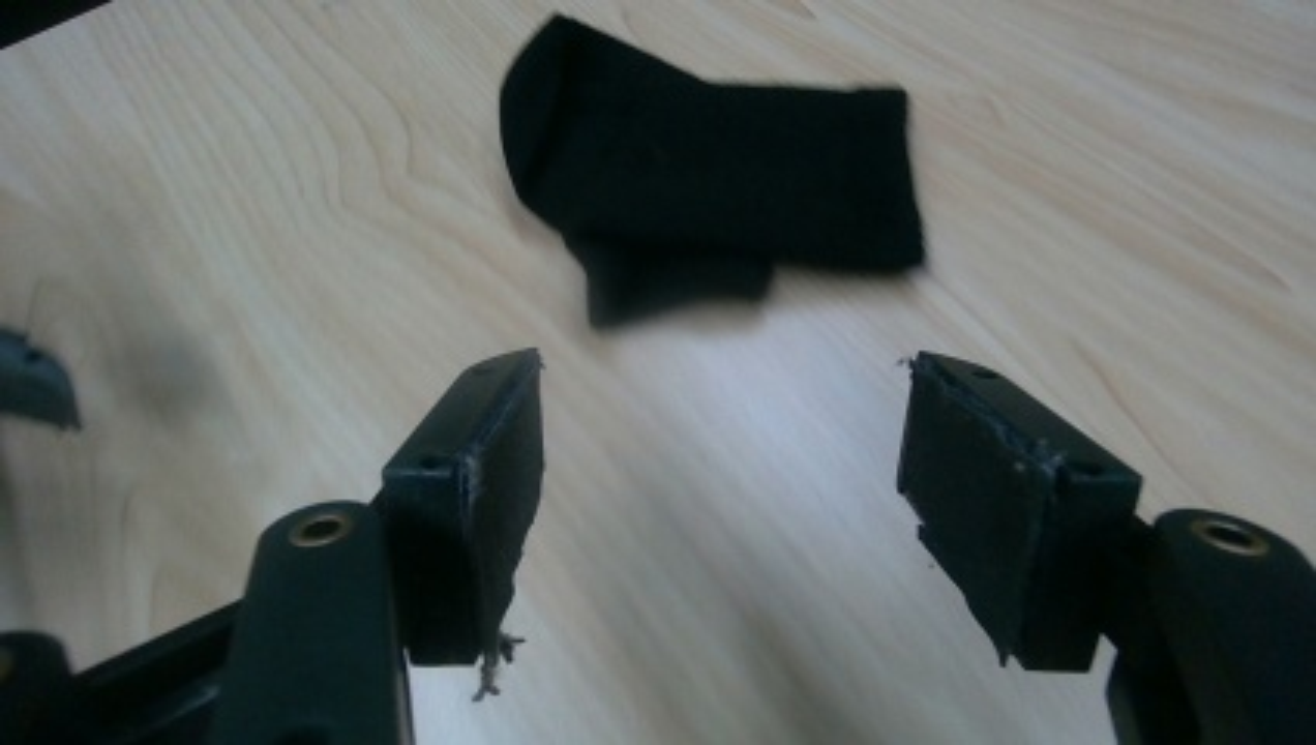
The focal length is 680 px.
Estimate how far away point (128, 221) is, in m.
0.238
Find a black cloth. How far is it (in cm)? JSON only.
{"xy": [696, 178], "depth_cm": 20.0}
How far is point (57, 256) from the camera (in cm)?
23.2
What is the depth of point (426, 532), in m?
0.071
